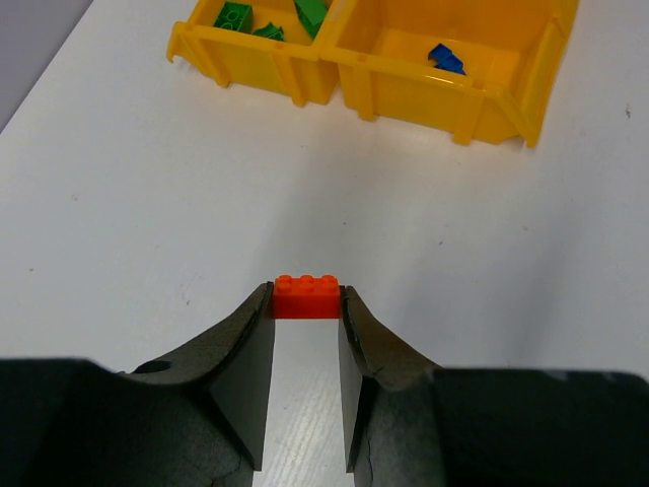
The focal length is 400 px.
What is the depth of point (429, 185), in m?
0.344
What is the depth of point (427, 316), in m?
0.313
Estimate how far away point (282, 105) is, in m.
0.396
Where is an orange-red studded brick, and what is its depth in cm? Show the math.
Pixel: (306, 296)
Edge pixels: (306, 275), (306, 319)
Size in the image = 319 - 275 = 44 px
True size ≈ 1.6 cm
Distance from the camera = focal length * true size / size in the image = 400 * 1.6 / 44 = 14.5 cm
